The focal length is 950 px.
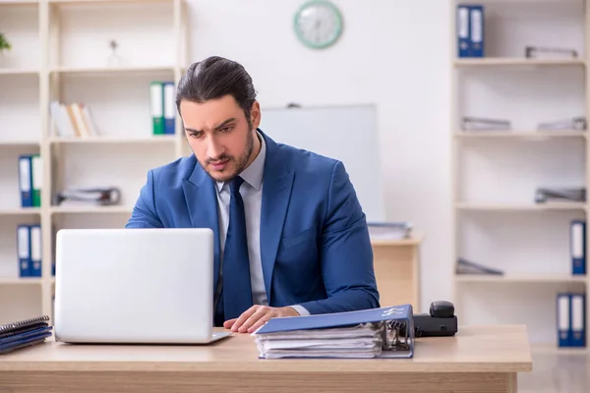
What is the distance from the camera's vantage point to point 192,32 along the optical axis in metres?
5.63

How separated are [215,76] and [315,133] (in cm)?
275

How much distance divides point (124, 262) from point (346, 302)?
2.02 ft

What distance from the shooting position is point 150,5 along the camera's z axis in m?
5.66

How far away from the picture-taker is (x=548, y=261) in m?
5.47

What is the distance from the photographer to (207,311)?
6.01 ft

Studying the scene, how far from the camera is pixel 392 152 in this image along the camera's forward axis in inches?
217

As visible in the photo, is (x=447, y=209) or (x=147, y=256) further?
(x=447, y=209)

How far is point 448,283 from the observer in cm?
554

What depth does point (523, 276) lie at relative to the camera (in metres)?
5.27

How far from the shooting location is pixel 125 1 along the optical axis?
5.54 m

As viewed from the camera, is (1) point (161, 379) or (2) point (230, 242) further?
(2) point (230, 242)

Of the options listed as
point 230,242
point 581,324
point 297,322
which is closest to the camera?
point 297,322

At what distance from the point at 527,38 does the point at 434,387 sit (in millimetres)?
4103

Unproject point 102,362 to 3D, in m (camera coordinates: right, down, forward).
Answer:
(-0.35, 0.30, 1.72)

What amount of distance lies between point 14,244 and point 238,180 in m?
3.76

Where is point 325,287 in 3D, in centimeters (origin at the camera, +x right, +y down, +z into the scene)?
(8, 23, 236)

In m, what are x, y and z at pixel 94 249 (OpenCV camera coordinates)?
(-0.39, 0.10, 1.85)

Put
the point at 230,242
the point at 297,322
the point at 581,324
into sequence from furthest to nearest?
1. the point at 581,324
2. the point at 230,242
3. the point at 297,322

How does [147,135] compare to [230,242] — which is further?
[147,135]

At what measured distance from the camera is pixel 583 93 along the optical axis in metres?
5.44

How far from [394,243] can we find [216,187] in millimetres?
2158

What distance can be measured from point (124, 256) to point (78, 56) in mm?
4108
